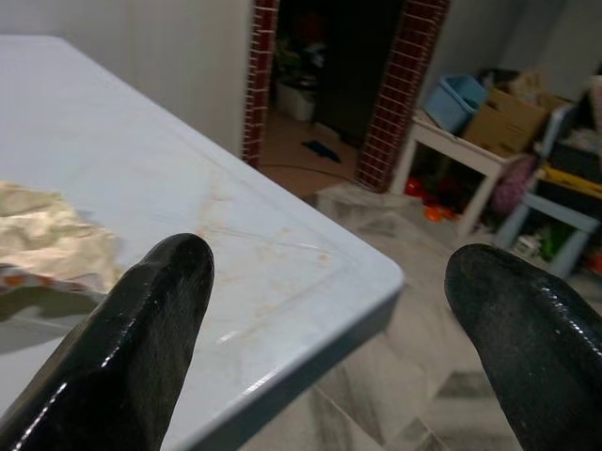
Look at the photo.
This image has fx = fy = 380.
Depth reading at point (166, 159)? approximately 377 mm
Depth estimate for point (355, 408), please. approximately 983 mm
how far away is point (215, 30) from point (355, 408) approximately 1007 mm
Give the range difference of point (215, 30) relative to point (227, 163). approximately 514 mm
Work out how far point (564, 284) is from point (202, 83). approximately 1003 mm
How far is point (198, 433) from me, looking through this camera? approximately 167 mm
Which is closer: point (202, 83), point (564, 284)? point (564, 284)
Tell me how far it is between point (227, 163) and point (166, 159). approximately 60 mm
